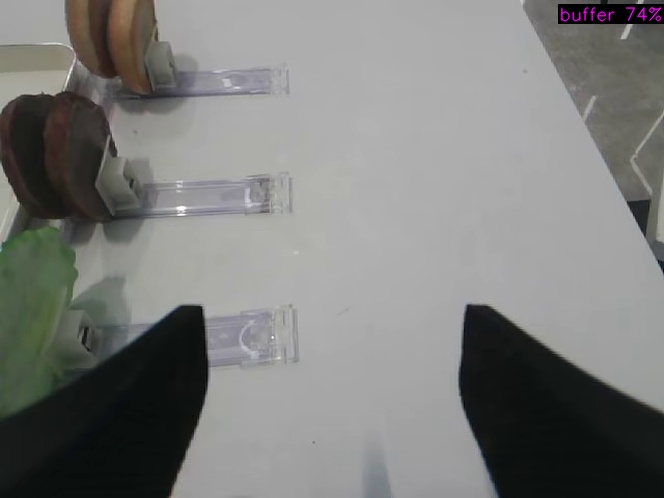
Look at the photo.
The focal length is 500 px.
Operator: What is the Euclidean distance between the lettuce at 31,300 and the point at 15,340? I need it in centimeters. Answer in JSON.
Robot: {"answer_cm": 2.6}
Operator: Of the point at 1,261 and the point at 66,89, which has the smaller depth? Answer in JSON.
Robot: {"answer": "point at 1,261"}
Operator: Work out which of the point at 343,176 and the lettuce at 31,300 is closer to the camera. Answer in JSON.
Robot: {"answer": "lettuce at 31,300"}
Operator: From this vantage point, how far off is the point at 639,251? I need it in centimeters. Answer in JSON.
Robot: {"answer_cm": 38.1}
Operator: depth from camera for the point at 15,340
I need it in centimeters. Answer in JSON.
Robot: {"answer_cm": 25.0}
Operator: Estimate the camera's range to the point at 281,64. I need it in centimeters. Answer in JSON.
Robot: {"answer_cm": 51.5}
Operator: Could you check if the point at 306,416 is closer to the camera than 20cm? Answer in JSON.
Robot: {"answer": false}
